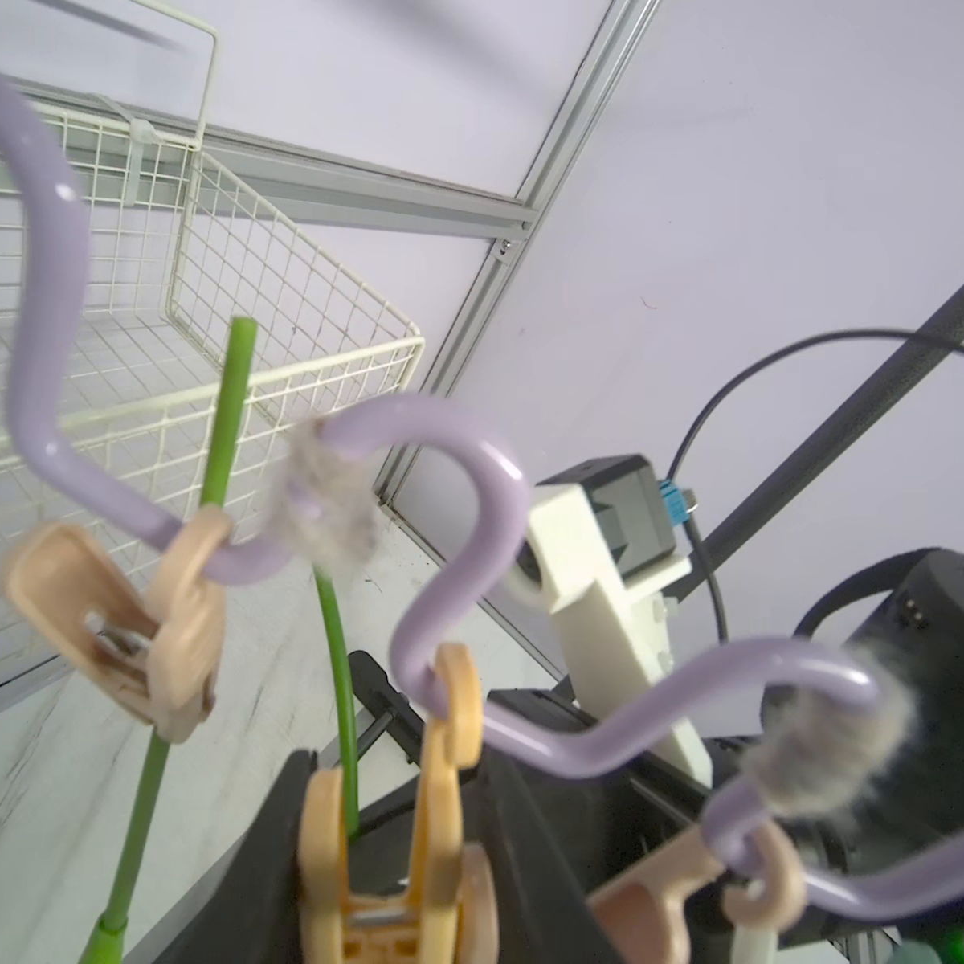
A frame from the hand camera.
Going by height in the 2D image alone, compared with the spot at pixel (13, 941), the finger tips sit higher.
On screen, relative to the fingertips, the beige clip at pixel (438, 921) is lower.
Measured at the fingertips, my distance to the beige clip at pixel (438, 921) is 25mm.
